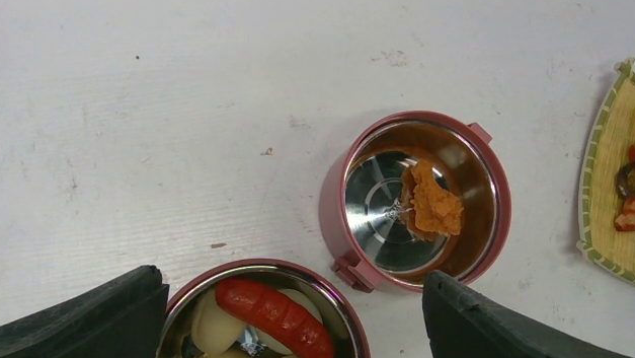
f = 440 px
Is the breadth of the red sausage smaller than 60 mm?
Yep.
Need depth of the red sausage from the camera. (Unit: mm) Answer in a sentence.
From where the picture was taken, the red sausage is about 285 mm away.
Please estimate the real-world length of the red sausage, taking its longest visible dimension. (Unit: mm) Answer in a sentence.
The estimated length of the red sausage is 92 mm.
